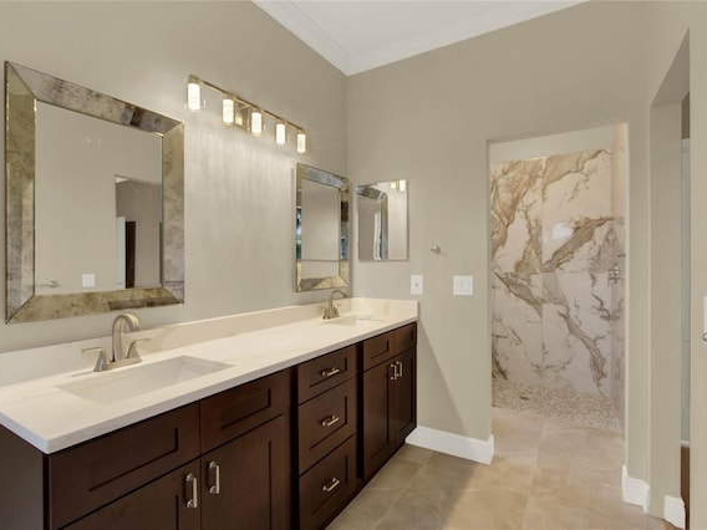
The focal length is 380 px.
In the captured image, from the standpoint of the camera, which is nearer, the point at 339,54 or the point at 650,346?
the point at 650,346

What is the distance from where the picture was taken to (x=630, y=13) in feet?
6.63

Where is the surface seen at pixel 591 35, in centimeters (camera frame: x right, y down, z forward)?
(134, -129, 213)

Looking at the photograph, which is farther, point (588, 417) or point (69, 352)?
point (588, 417)

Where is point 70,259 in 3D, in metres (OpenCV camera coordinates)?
(-1.04, -0.02, 1.37)

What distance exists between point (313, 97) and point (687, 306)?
9.37ft

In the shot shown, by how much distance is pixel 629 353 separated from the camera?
204 centimetres

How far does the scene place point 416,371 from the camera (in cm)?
266

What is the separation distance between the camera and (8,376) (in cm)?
119

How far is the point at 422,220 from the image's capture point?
8.61 ft

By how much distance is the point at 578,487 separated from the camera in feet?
7.07

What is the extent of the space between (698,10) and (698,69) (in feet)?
0.61

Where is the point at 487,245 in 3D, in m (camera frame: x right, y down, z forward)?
(0.85, -0.12, 2.42)

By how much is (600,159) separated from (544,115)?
1788 mm

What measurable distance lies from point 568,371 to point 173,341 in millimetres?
3677

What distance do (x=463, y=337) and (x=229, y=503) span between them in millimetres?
1709

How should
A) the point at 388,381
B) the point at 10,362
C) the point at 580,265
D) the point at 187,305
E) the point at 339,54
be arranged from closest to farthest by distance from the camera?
the point at 10,362, the point at 187,305, the point at 388,381, the point at 339,54, the point at 580,265

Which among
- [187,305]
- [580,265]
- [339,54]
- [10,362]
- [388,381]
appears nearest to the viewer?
[10,362]

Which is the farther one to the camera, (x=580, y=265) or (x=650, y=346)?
(x=580, y=265)

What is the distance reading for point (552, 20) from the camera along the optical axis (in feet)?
7.35

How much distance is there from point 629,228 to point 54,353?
2667mm

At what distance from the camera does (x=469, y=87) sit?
2.48 metres

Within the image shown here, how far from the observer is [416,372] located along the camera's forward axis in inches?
105
